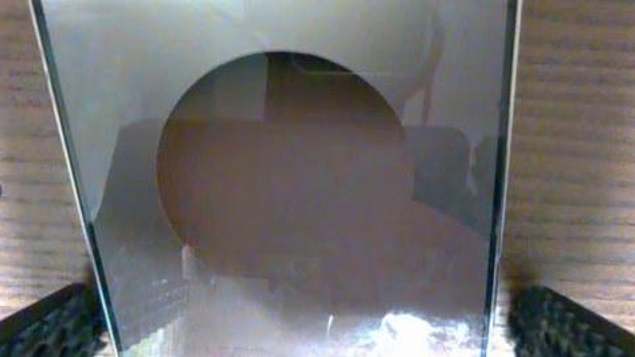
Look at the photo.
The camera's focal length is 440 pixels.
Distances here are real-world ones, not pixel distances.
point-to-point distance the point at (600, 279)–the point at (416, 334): 4 centimeters
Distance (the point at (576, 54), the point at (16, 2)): 10 centimeters
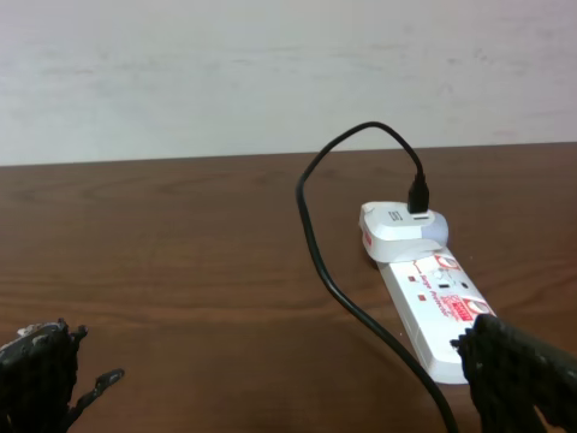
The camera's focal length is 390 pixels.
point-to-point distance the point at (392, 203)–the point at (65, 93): 47 centimeters
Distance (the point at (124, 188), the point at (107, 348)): 28 centimeters
